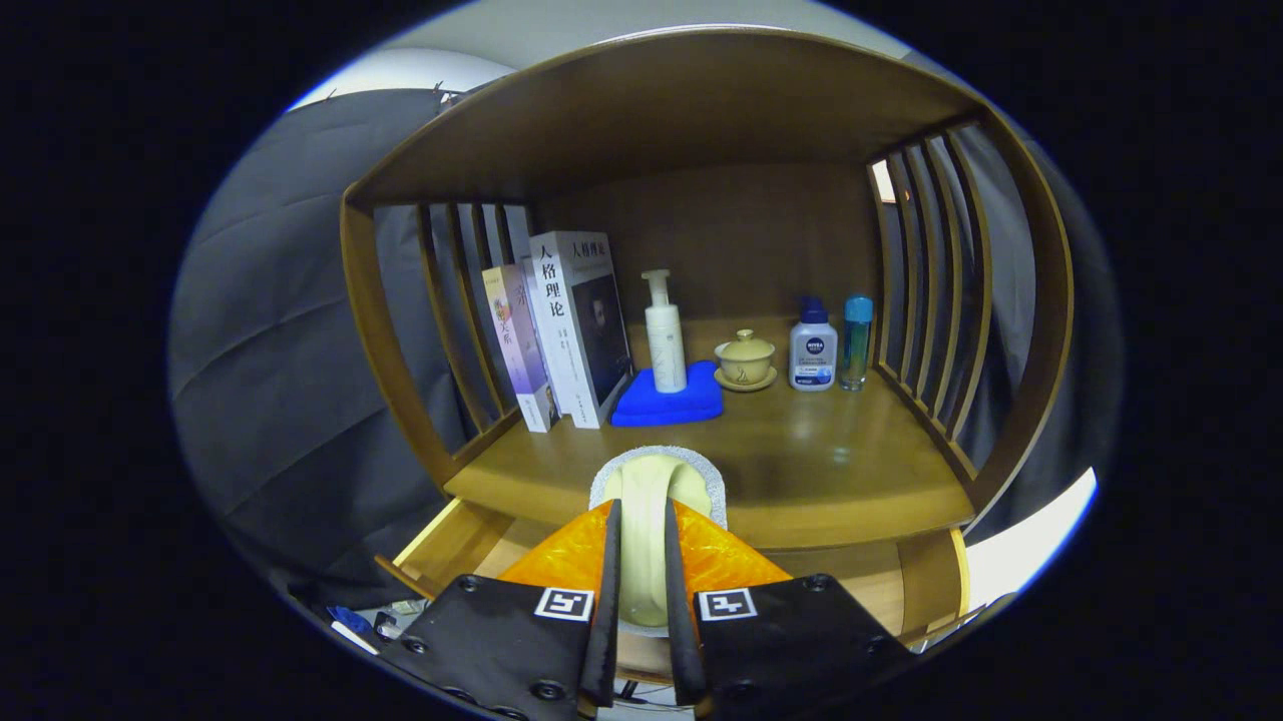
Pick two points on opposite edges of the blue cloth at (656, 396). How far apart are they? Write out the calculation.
Real size ~ 13.2 cm
Edges: (619, 402), (721, 387)
Apparent size = sqrt((721 - 619)**2 + (402 - 387)**2) = 103 px
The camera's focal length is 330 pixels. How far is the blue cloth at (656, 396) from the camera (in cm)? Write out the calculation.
Depth = focal length * real size / apparent size = 330 * 13.2 / 103 = 42.3 cm
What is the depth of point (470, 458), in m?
0.35
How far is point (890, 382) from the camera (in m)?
0.37
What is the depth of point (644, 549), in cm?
10.9
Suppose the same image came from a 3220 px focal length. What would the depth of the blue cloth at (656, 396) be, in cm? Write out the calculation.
Depth = focal length * real size / apparent size = 3220 * 13.2 / 103 = 412.7 cm
